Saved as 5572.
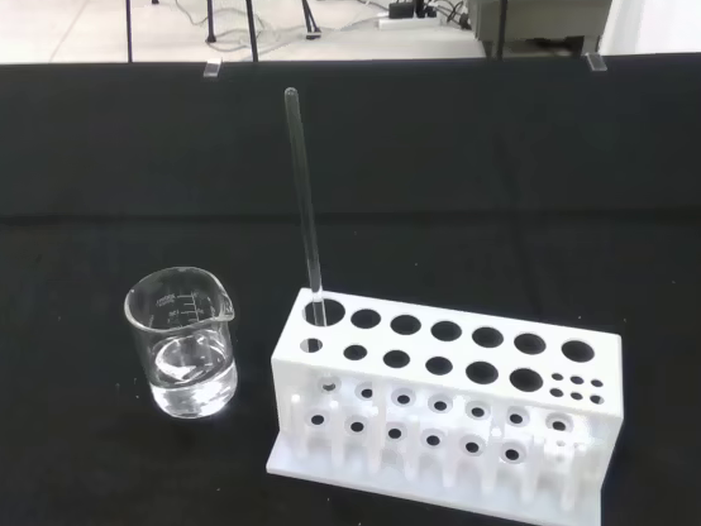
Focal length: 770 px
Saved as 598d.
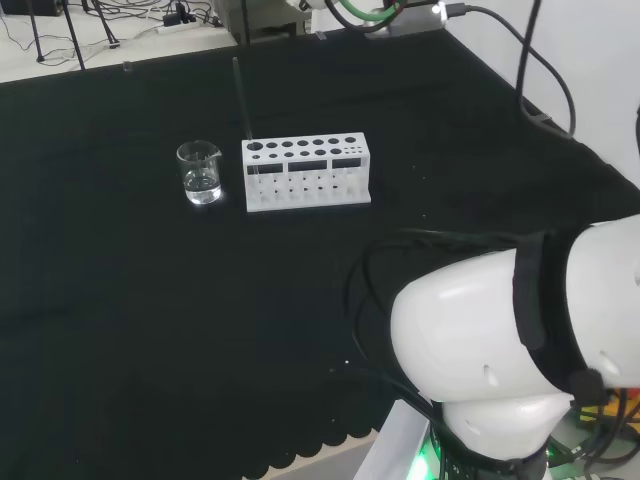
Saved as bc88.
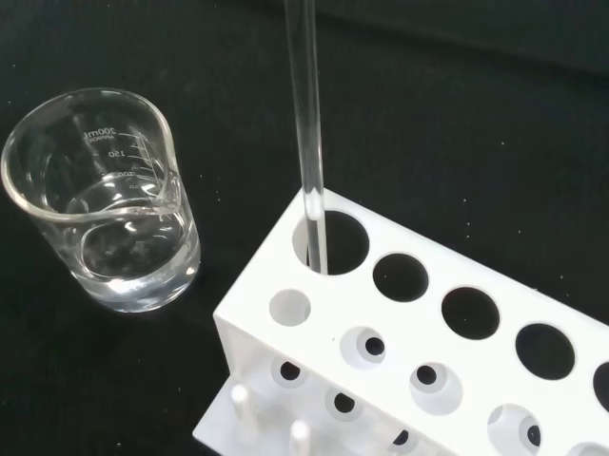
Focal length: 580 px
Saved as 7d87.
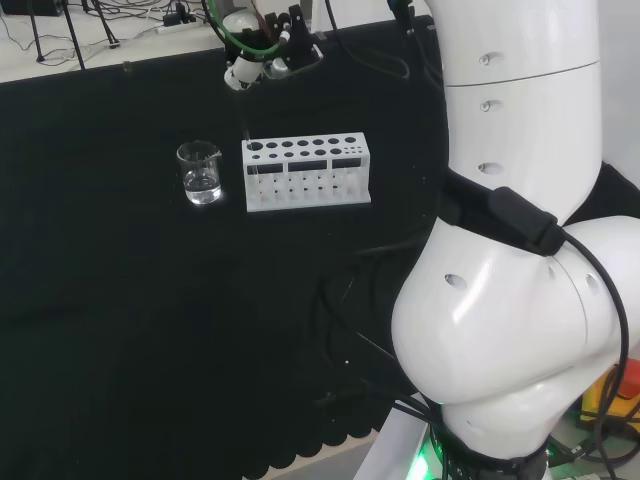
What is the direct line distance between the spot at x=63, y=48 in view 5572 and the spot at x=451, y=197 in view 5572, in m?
about 2.298 m
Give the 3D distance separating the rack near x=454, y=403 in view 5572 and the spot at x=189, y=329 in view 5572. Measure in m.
about 0.184 m
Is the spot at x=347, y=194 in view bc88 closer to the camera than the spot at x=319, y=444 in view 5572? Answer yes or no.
yes
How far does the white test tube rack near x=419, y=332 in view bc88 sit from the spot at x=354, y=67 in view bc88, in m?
about 0.239 m
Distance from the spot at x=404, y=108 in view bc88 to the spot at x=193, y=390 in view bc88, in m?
about 0.220 m
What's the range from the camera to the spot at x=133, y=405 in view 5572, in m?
about 0.602 m
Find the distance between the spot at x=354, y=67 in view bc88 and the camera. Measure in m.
about 0.398 m
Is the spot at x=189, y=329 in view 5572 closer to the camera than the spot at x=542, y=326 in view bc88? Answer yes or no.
no
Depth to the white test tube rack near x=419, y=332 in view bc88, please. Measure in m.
about 0.211 m
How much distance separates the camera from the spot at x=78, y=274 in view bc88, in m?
about 0.272 m
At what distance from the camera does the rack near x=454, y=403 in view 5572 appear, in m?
about 0.498 m
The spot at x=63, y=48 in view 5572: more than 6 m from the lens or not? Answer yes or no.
no
